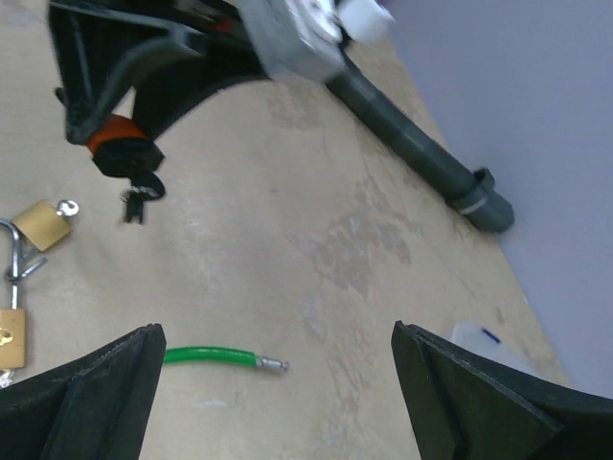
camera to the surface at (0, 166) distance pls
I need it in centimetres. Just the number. 35.7
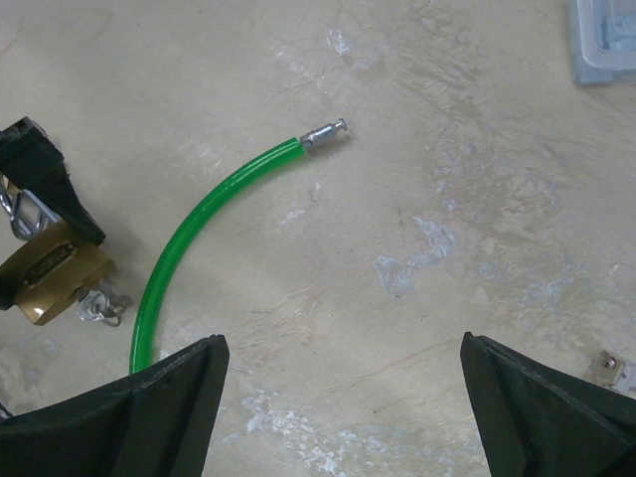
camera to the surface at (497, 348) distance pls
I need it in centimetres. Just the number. 11.7
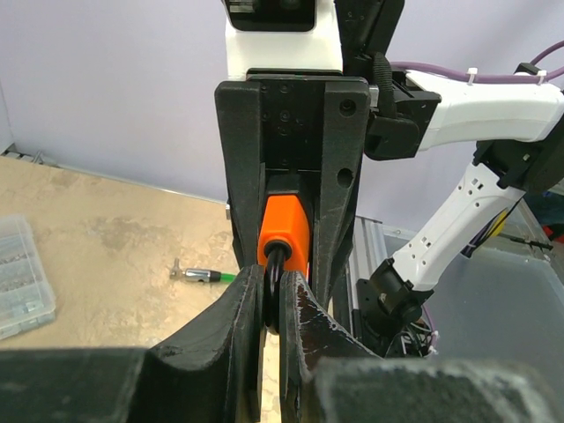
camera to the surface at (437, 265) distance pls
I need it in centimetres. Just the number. 53.5
